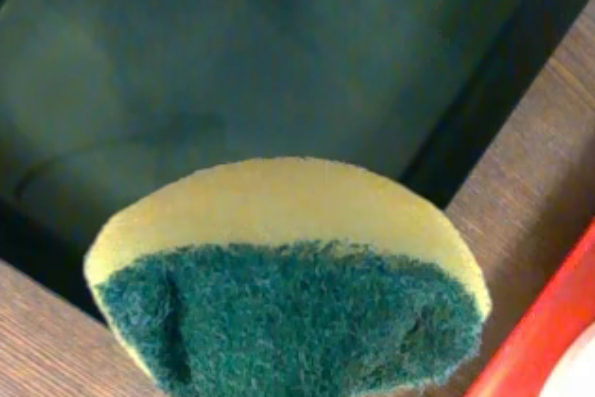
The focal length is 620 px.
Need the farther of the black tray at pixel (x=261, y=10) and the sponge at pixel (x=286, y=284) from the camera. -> That would be the black tray.
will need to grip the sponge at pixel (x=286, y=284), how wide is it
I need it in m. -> Looks like 0.042 metres.
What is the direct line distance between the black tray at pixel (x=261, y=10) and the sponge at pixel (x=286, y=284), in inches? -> They're about 7.9 inches apart.
